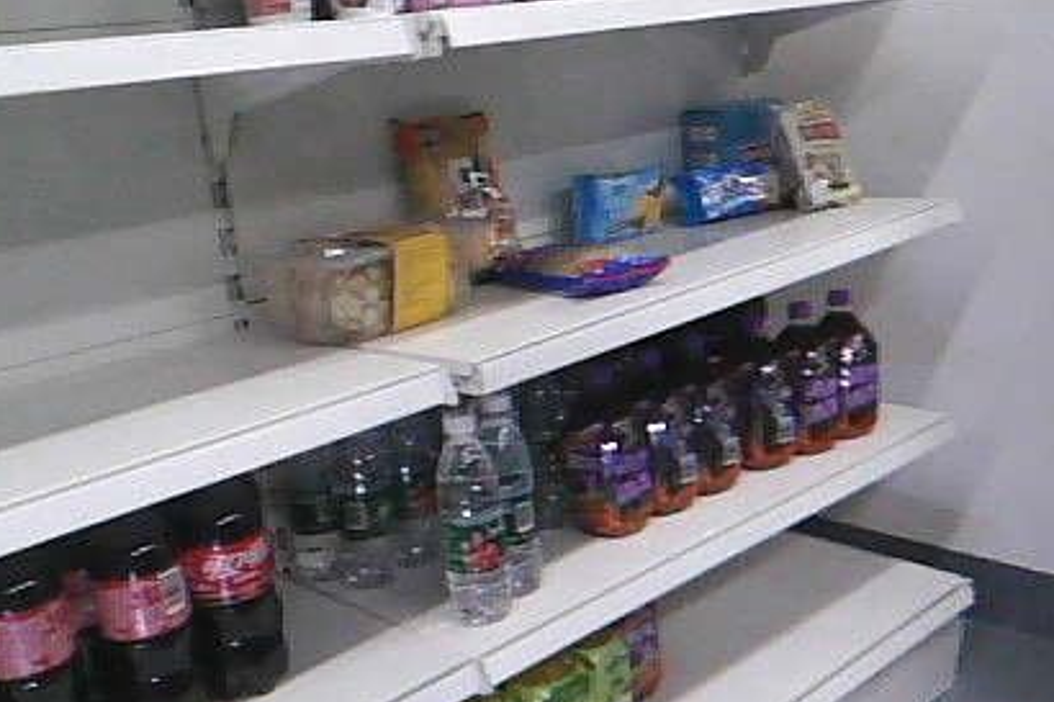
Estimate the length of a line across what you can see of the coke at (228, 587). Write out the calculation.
Real size: about 7.1 cm
Opposite edges: (192, 594), (273, 580)
Size in the image = sqrt((273 - 192)^2 + (594 - 580)^2) = 82 px
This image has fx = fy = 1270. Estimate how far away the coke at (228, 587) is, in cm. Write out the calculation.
Depth = focal length * real size / size in the image = 1270 * 7.1 / 82 = 110.0 cm
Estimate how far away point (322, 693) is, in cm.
119.9
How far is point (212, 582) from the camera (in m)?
1.134
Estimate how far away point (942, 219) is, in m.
1.697
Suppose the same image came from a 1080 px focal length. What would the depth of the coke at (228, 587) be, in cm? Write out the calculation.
Depth = focal length * real size / size in the image = 1080 * 7.1 / 82 = 93.5 cm
